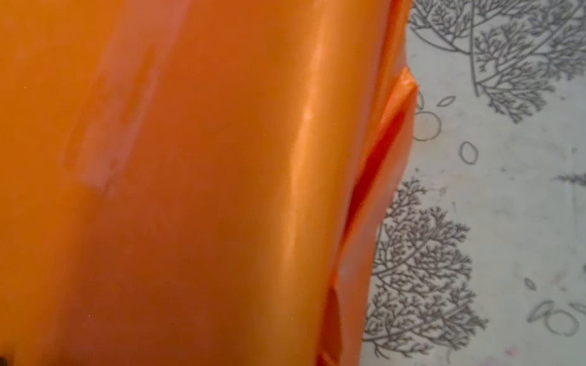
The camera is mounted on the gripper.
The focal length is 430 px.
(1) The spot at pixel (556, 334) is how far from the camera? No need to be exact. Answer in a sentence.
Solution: It's roughly 139mm from the lens.
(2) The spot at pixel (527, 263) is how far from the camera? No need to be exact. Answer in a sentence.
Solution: It's roughly 142mm from the lens.
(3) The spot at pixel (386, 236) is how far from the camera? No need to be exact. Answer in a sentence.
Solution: It's roughly 151mm from the lens.
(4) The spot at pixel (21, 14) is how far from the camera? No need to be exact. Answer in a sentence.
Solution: It's roughly 94mm from the lens.
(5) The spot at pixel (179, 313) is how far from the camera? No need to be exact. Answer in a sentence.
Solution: It's roughly 77mm from the lens.
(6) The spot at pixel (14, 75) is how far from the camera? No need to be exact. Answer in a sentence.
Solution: It's roughly 93mm from the lens.
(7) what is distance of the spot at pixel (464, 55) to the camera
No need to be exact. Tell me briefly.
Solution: Estimated at 154mm.
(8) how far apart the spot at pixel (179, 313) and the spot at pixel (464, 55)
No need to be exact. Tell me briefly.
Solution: About 121mm.
